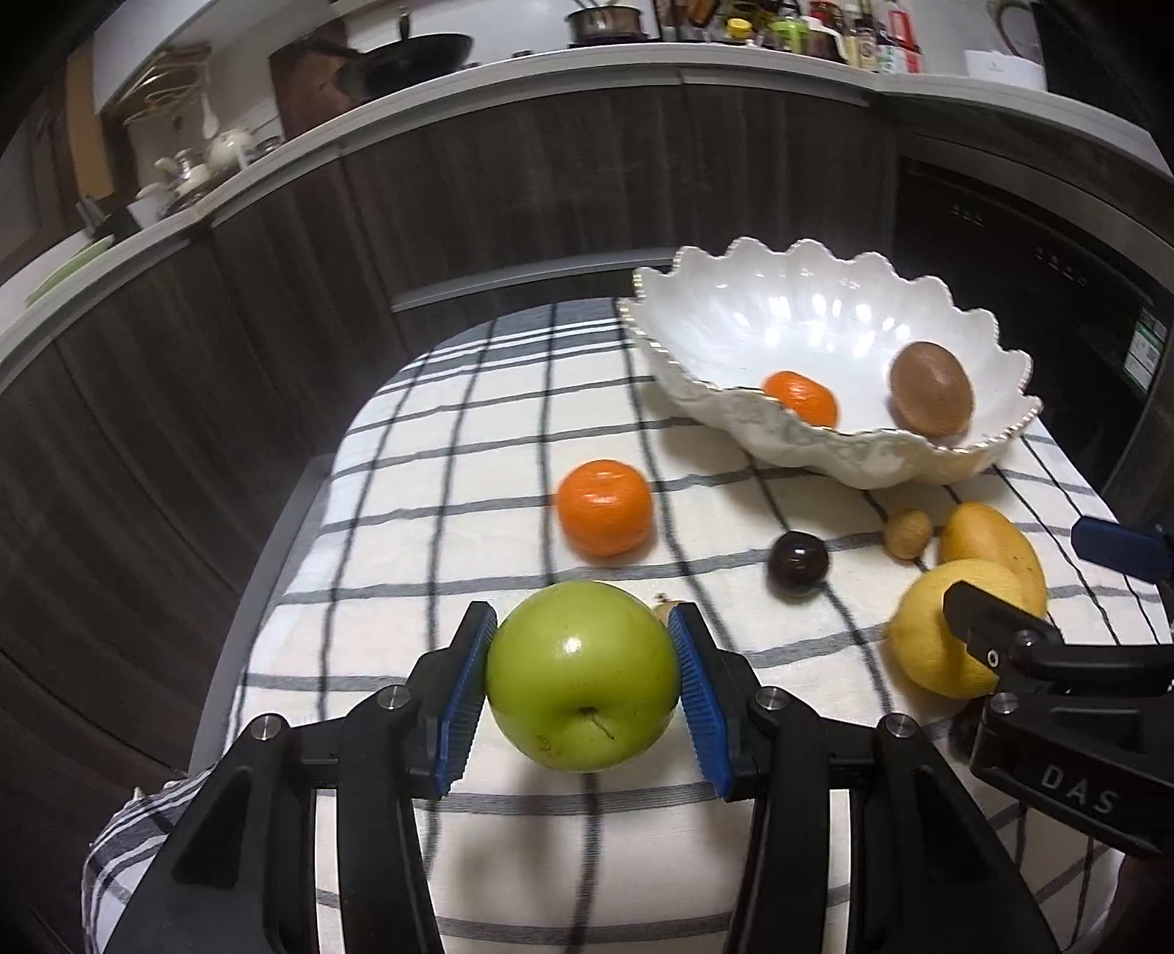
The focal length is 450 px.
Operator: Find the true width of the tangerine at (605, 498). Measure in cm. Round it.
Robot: Just about 4 centimeters.
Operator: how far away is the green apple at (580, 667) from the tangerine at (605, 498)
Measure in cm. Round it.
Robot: I'd say 11 centimeters.
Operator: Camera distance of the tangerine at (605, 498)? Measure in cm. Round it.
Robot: Maybe 20 centimeters.
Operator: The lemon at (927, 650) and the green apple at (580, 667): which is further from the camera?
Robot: The farther one is the lemon.
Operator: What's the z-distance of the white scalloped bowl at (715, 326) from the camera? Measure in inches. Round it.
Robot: About 13 inches from the camera.
